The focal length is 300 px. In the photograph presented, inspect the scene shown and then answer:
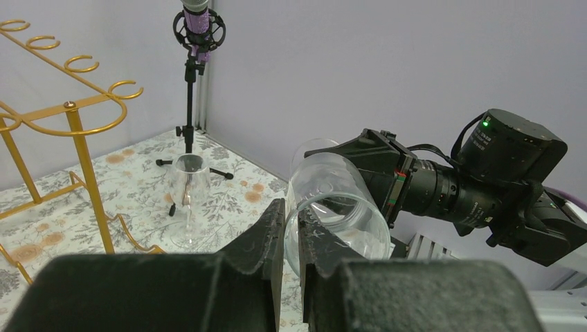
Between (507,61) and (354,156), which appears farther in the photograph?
(507,61)

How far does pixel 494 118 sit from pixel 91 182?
417 millimetres

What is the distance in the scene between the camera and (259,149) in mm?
914

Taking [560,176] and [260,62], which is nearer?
[560,176]

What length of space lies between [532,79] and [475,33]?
5.02 inches

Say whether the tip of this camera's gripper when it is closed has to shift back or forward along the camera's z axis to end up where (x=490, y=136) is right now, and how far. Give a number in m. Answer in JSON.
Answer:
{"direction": "forward", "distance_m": 0.112}

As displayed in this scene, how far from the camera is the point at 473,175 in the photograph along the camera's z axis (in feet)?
0.917

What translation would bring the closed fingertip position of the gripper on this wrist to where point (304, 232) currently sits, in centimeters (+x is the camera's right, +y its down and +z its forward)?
(0.5, 0.3, -4.9)

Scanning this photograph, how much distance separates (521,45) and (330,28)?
1.191ft

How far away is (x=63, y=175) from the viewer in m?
0.654

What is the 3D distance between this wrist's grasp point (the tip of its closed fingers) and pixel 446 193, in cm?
20.1

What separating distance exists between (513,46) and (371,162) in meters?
0.460

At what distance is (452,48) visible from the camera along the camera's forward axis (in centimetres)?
56.3

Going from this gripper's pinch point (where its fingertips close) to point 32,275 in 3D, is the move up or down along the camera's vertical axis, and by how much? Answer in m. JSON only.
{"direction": "down", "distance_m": 0.150}

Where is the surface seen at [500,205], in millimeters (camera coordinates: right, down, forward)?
(203, 36, 291)

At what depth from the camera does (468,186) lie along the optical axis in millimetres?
286

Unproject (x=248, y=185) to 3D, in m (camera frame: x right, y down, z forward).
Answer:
(-0.121, 0.041, 0.770)

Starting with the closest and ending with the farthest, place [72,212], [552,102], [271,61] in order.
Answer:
[552,102], [72,212], [271,61]

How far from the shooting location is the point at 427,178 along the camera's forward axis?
0.284 metres

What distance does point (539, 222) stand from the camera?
281 millimetres

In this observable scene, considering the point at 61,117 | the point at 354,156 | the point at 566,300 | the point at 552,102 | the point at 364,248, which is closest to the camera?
the point at 364,248

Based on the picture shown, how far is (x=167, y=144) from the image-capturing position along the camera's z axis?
2.739 feet

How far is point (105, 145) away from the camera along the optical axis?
736 millimetres

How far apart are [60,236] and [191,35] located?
440mm

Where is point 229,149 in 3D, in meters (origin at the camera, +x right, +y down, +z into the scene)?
(-0.195, -0.060, 0.886)

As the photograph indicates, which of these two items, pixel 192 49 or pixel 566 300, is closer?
pixel 566 300

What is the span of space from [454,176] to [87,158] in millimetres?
382
